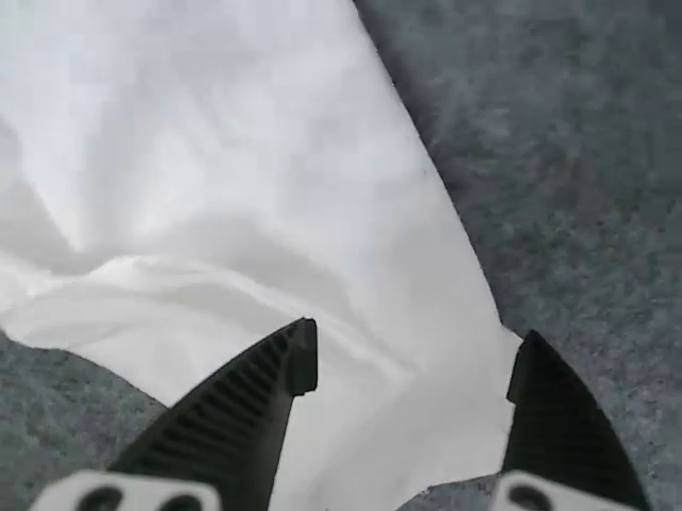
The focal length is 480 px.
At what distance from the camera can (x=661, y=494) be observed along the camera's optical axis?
22.9 centimetres

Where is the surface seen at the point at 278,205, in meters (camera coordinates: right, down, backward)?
(-0.019, -0.015, -0.160)

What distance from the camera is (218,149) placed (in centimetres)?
15.6

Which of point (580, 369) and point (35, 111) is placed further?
point (580, 369)

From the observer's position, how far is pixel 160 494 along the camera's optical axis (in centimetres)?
7.1

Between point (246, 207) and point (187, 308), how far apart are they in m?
0.044

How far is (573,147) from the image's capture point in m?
0.168

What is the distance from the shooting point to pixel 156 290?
16.8 centimetres

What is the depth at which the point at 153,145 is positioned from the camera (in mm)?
156

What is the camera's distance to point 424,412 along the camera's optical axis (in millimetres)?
195

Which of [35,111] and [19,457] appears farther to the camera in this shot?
[19,457]

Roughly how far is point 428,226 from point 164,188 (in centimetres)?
9.1

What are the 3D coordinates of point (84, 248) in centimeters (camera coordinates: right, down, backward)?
(-8.5, -0.1, -16.4)

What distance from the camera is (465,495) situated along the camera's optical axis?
8.57 inches

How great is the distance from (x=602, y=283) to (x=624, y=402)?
6.0cm

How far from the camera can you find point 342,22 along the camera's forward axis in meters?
0.147

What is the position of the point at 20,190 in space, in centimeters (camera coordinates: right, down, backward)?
(-10.1, -2.0, -15.6)

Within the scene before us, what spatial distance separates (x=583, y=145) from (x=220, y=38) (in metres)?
0.125

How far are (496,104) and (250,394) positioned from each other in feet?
0.398

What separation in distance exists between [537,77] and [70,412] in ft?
0.682
